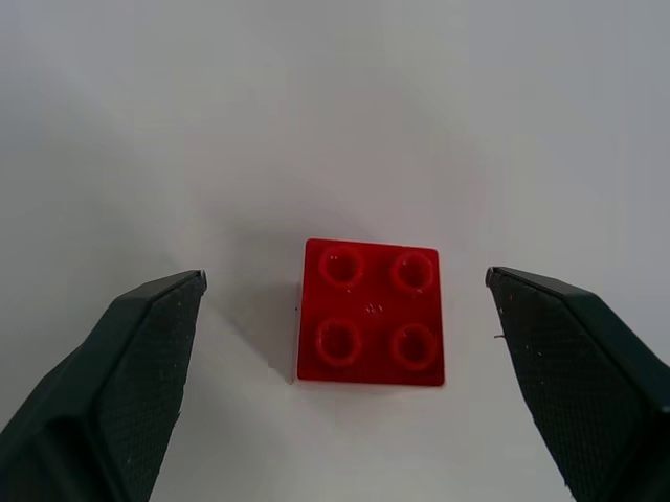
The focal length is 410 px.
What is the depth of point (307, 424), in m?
0.113
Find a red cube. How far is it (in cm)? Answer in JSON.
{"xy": [369, 313], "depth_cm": 9.6}
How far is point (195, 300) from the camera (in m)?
0.093
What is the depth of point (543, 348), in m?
0.078
